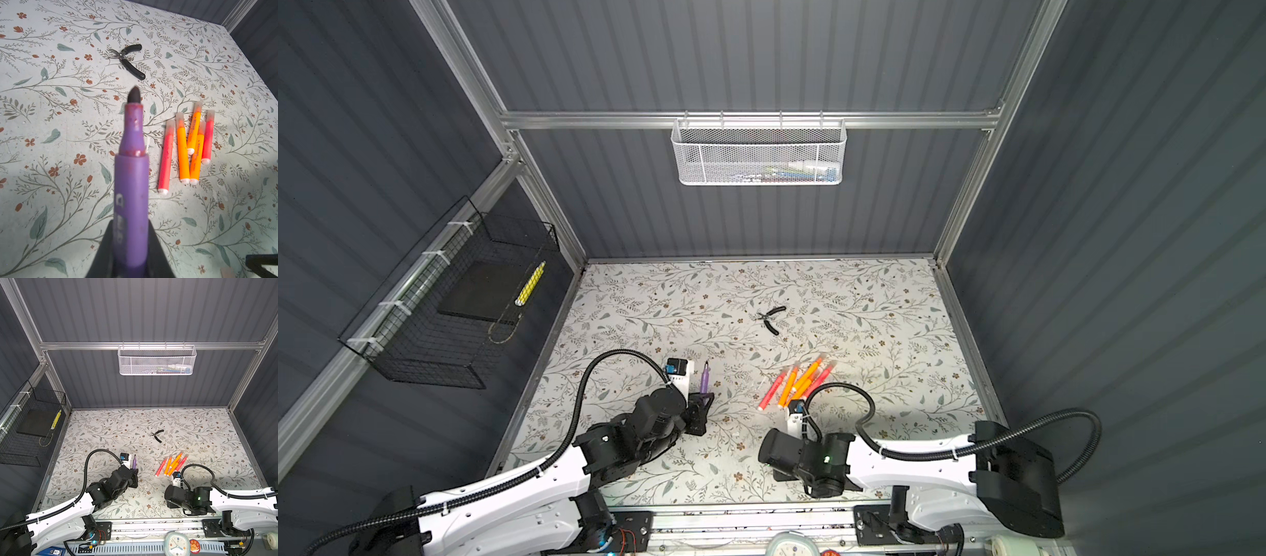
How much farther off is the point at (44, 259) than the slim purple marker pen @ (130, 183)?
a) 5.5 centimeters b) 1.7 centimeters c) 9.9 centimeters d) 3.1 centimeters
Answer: c
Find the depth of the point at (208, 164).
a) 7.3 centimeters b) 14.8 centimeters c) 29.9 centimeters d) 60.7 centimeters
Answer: c
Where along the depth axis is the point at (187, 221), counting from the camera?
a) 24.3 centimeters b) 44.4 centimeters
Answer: a
